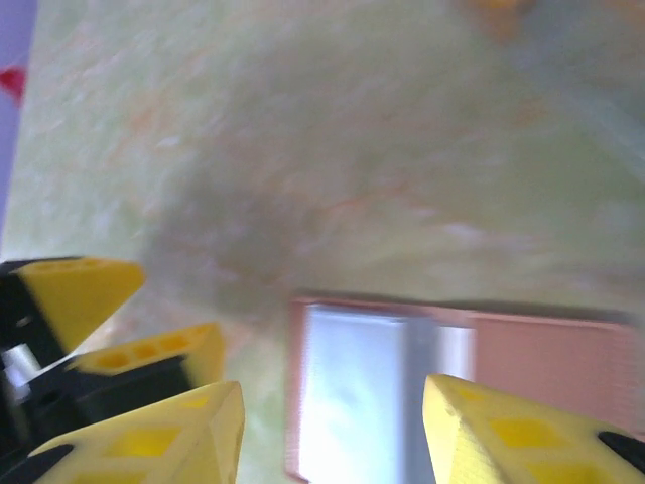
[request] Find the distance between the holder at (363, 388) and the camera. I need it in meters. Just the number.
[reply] 0.195
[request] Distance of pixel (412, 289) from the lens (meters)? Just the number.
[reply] 0.195
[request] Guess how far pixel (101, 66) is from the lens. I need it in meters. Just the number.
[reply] 0.369
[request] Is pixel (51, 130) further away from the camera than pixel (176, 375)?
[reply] Yes.
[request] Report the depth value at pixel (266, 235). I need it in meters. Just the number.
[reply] 0.248
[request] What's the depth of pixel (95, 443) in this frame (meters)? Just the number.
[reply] 0.065
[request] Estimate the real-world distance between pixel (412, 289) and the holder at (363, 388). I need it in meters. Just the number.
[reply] 0.055
